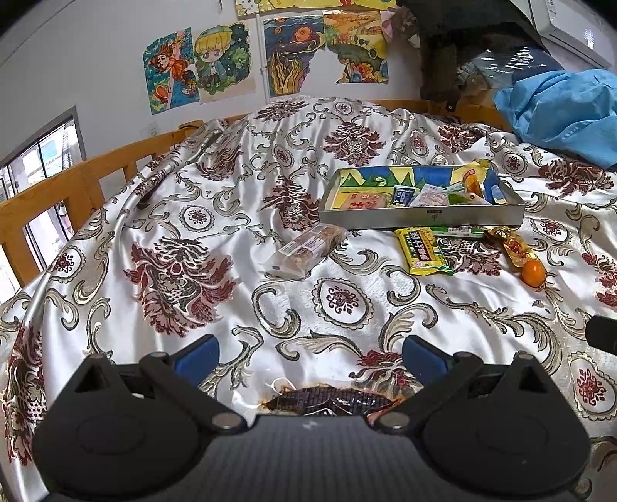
[INFO] the gold-red packet at pixel column 511, row 247 distance from viewpoint: 33.0 cm
[INFO] the small orange at pixel column 533, row 272 distance from viewpoint: 27.4 cm
[INFO] the yellow-green packet at pixel column 422, row 251 distance from viewpoint: 36.1 cm
[INFO] the metal tray at pixel column 420, row 218 distance from viewpoint: 42.0 cm
